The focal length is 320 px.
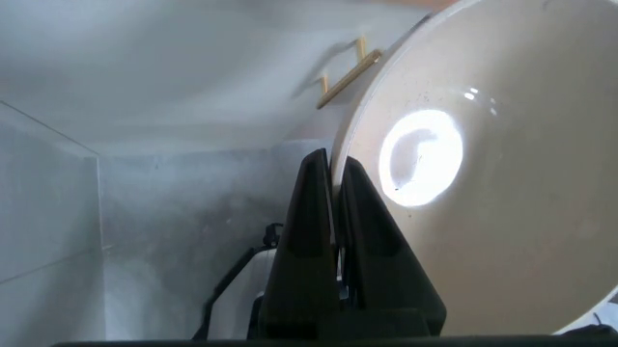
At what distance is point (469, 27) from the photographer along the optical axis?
119 mm

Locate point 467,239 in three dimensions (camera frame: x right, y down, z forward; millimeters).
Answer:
(85, 34, 165)

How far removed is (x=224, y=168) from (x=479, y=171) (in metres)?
0.78

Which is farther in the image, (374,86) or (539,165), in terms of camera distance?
(539,165)

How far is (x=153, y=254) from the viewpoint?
81.2 cm

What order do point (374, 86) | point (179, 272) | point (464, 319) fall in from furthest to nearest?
1. point (179, 272)
2. point (464, 319)
3. point (374, 86)

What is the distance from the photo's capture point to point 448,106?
15.2cm

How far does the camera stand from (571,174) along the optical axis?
5.83 inches

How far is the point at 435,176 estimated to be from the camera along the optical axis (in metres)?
0.17

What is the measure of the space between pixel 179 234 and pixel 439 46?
83.8 centimetres

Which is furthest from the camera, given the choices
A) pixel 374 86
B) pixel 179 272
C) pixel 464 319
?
pixel 179 272

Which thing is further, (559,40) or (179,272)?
(179,272)

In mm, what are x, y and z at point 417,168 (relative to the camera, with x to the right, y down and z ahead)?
(58, -4, 164)

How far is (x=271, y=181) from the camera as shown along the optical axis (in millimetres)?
922

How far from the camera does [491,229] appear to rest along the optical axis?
0.537 feet

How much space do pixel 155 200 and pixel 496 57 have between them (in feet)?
2.73

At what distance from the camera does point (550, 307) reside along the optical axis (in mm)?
139

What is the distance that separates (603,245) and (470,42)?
0.11 m

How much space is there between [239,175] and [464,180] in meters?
0.77

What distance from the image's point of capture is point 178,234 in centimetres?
83.2

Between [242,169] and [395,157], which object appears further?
[242,169]

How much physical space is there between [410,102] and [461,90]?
0.03 meters

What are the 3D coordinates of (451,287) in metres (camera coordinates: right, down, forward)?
(0.072, 0.056, 0.155)
